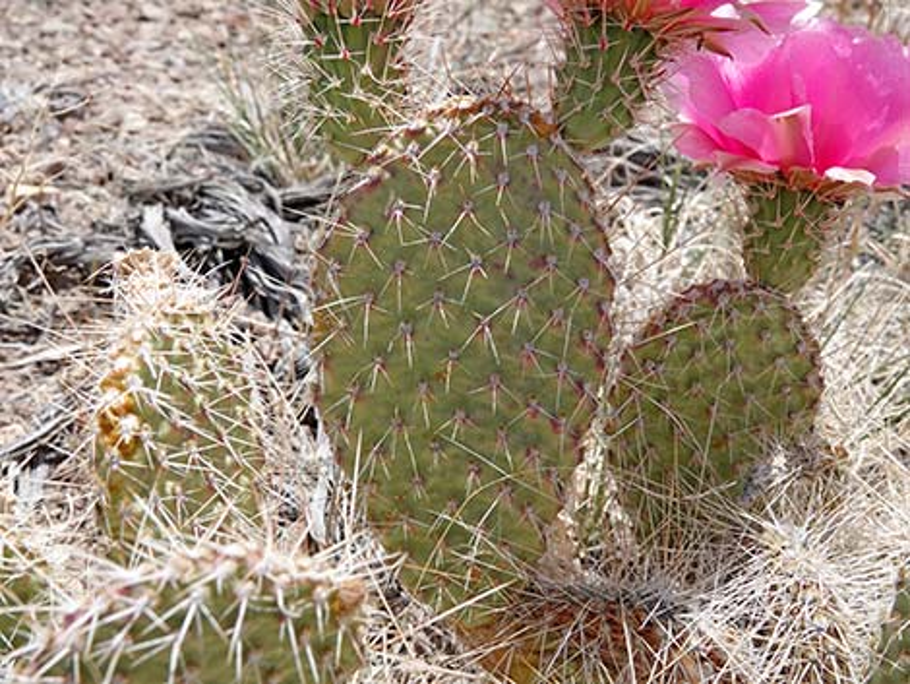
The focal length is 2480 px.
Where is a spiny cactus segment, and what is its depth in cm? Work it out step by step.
Pixel: (465, 340)
Opposite edges: (446, 607), (485, 99)
Span in the image = √((485 − 446)² + (607 − 99)²) = 509 px
Real span ≈ 12.0 cm
Depth = focal length × real span ÷ span in the image = 2480 × 12.0 ÷ 509 = 58.5 cm
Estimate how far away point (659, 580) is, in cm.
63.1
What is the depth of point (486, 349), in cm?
58.5
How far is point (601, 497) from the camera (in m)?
0.66
